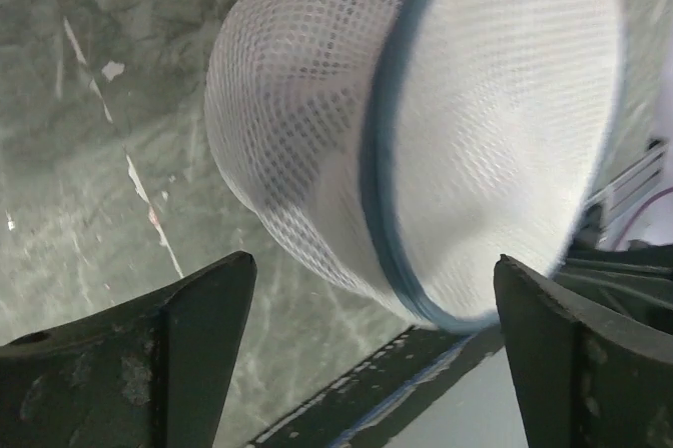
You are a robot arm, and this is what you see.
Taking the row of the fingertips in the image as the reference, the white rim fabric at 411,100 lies above it.
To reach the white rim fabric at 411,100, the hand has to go right.
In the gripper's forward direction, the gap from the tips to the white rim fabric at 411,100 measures 2 cm.
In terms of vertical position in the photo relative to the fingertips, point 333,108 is further up.
